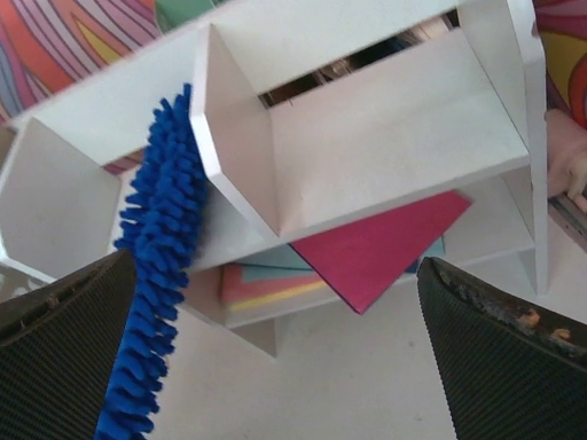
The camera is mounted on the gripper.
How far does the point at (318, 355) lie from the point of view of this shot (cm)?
56 cm from the camera.

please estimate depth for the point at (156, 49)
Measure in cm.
Looks like 36 cm.

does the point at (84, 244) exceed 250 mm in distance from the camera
yep

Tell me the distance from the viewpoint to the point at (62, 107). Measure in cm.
Roughly 40 cm.

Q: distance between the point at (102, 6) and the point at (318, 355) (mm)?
Straight line: 573 mm.

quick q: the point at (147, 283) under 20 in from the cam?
yep

